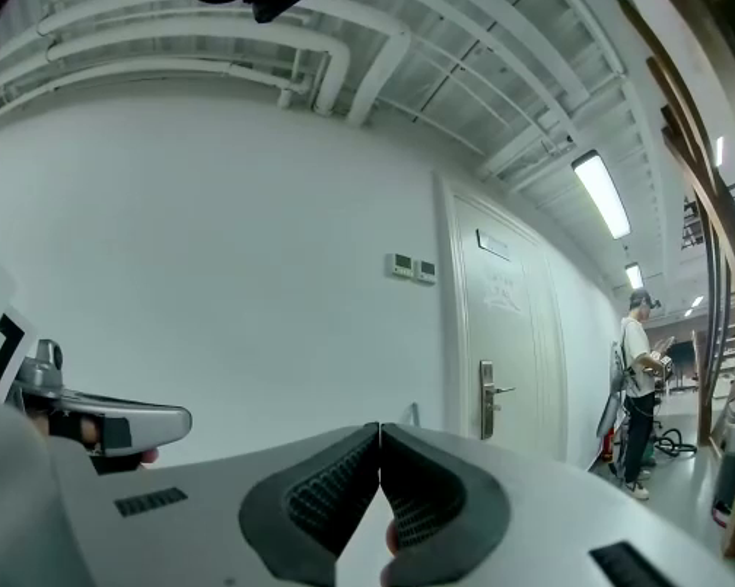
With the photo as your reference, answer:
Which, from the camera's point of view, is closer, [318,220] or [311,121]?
[318,220]

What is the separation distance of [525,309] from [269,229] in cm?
138.3

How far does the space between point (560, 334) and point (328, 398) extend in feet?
5.619

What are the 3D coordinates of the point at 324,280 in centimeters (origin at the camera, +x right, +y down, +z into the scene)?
(-13.5, -4.2, 68.9)

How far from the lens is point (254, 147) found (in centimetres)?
72.3

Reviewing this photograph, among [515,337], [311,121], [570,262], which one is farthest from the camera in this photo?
[570,262]

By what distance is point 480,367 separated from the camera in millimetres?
860

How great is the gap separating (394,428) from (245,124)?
1122 millimetres

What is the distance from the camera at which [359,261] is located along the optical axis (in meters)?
0.760

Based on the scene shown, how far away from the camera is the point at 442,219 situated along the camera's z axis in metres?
1.004

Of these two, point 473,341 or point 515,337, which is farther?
point 515,337

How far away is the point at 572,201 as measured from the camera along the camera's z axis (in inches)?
63.36

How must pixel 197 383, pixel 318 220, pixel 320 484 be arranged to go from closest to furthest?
pixel 320 484 < pixel 197 383 < pixel 318 220

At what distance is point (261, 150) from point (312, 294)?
0.603 metres

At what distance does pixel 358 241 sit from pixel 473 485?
0.778 m

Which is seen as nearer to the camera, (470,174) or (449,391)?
(449,391)

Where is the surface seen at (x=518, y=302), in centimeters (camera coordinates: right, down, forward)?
(88.1, 3.8, 113.3)

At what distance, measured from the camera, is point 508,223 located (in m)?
1.330

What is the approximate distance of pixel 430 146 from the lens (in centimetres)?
121.5

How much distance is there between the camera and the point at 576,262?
1.972 meters

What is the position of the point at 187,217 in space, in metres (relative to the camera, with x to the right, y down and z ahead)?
(-0.549, -0.241, 0.564)

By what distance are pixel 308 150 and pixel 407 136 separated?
0.662 m

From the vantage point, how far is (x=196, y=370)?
1.533ft
